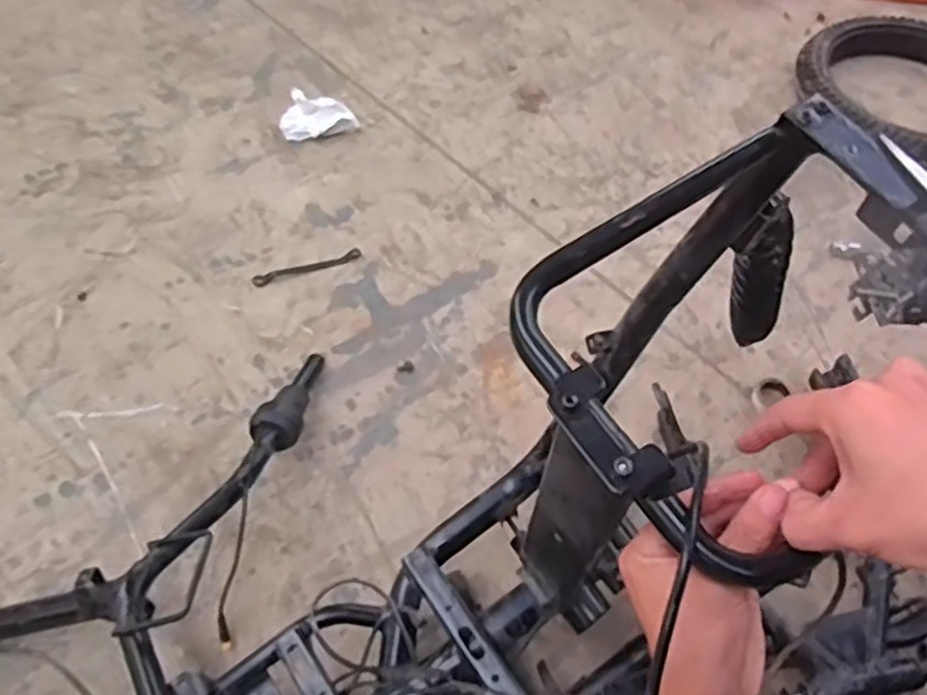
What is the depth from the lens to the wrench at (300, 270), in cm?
99.7
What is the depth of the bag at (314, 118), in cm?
112.1
